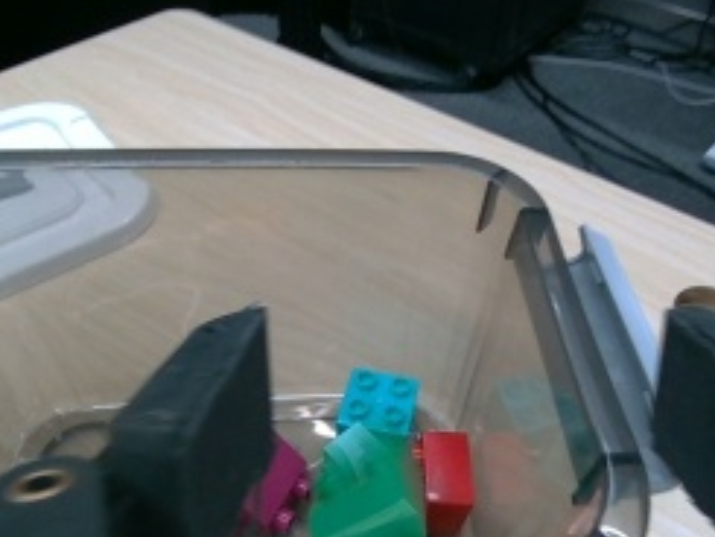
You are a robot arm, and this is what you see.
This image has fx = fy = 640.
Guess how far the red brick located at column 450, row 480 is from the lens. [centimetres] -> Roughly 24.9 cm
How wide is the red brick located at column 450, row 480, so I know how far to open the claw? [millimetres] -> Roughly 20 mm
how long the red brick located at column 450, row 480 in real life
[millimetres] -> Roughly 42 mm
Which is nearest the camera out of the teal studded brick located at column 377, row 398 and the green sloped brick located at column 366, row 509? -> The green sloped brick
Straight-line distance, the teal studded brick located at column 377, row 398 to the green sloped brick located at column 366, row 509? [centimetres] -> Roughly 5.8 cm
